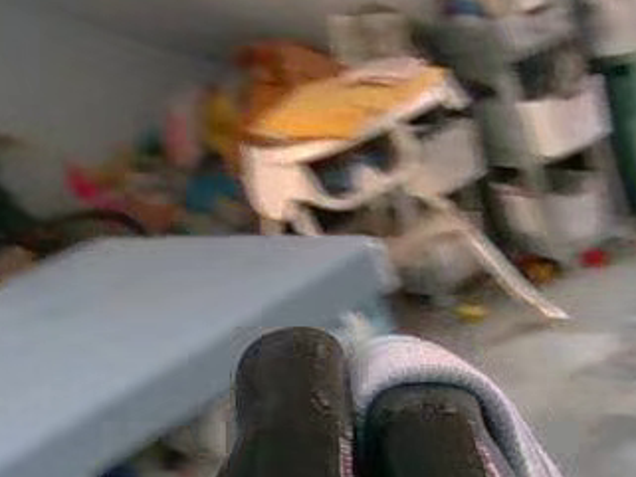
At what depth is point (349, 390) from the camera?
83 millimetres

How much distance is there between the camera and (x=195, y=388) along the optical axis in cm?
60.9

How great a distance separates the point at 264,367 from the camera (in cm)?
8.3

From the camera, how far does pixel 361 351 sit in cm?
9.5

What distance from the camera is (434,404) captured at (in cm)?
7.7

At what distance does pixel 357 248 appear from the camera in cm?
71.2

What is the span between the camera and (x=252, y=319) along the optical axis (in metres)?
0.644
